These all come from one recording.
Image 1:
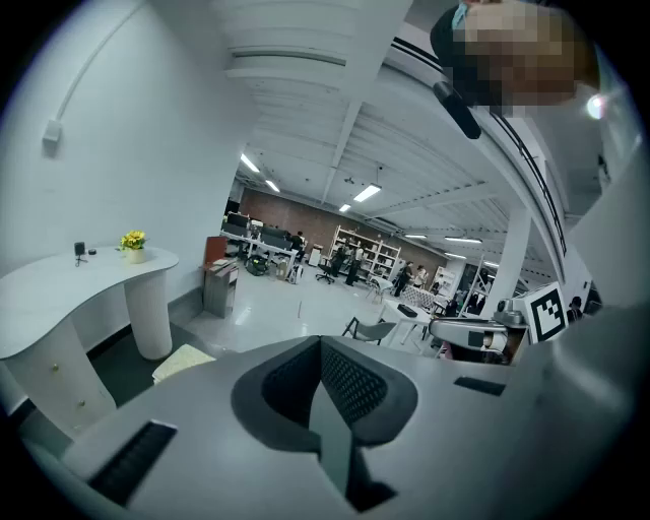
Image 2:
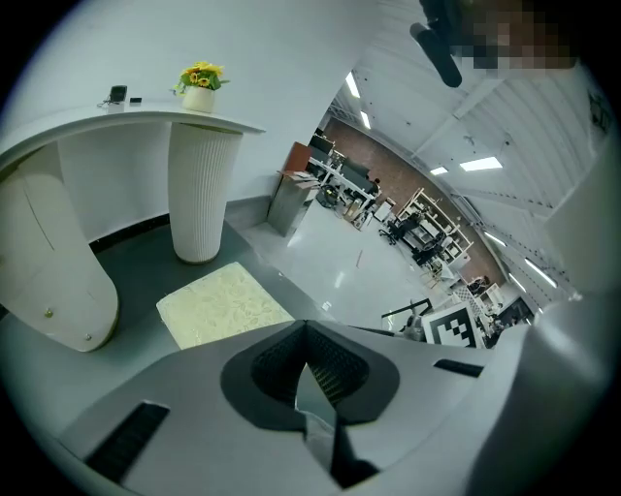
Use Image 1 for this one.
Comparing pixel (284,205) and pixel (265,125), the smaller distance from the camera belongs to pixel (265,125).
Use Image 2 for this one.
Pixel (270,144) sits 1.10m from the camera.
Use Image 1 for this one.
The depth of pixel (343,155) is 2.36m.
